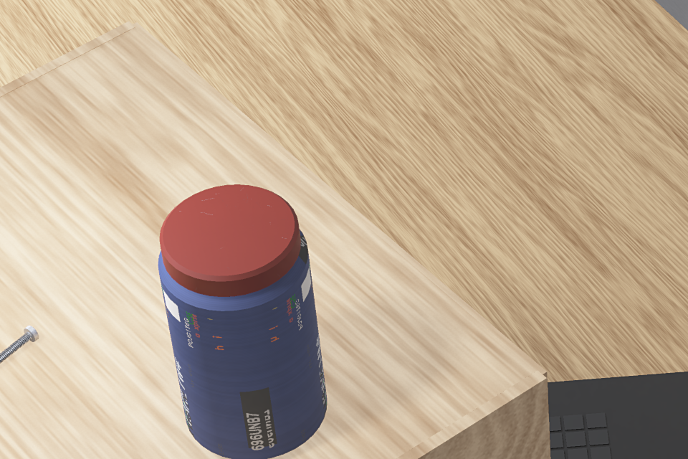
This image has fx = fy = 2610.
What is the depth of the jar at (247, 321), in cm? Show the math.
Physical size ≈ 7.7 cm
Endpoints: (169, 334), (315, 310)
Apparent size = √((315 − 169)² + (334 − 310)²) = 148 px
Distance from the camera = focal length × physical size / apparent size = 2610 × 7.7 / 148 = 135.8 cm
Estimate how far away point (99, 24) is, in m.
2.65
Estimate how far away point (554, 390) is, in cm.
222.1
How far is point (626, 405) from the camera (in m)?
2.20
